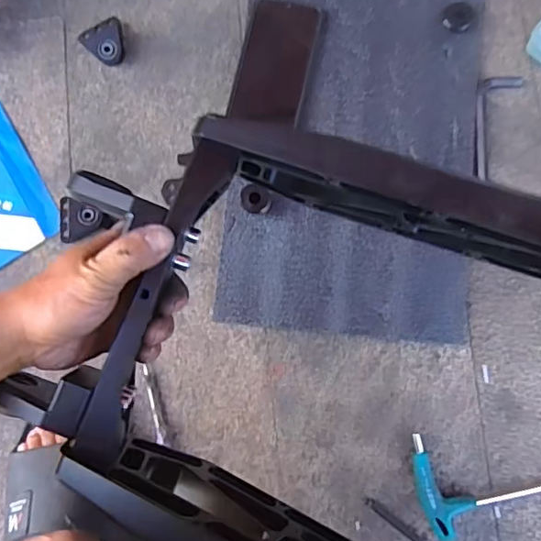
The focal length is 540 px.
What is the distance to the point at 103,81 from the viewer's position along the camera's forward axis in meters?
0.59

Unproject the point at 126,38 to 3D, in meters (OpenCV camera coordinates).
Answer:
(-0.160, -0.256, 0.592)

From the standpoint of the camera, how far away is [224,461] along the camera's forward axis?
0.54 meters

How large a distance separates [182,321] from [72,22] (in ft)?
1.17

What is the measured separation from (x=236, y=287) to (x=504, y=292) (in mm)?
267

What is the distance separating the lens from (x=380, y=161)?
0.983ft

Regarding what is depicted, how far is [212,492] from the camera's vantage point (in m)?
0.36

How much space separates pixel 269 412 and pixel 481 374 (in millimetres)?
213

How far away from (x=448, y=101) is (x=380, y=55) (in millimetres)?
86

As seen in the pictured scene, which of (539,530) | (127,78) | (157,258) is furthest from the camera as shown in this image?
(127,78)

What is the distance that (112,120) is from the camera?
58.6 centimetres

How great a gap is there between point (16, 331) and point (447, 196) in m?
0.26

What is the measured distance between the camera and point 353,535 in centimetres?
51.9

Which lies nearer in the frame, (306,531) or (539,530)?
(306,531)

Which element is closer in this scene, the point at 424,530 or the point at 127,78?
the point at 424,530

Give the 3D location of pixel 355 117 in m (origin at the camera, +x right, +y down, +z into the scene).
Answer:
(0.088, -0.158, 0.554)

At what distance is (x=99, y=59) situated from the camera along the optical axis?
581mm

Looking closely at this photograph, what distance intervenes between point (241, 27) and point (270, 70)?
0.221 ft

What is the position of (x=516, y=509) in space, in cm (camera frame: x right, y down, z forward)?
(23.3, 22.5, 51.1)

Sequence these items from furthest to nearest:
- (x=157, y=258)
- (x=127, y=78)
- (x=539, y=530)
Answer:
(x=127, y=78) > (x=539, y=530) > (x=157, y=258)

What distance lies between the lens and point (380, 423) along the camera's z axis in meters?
0.53

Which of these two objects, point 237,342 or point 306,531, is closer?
point 306,531

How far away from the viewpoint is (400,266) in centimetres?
53.7
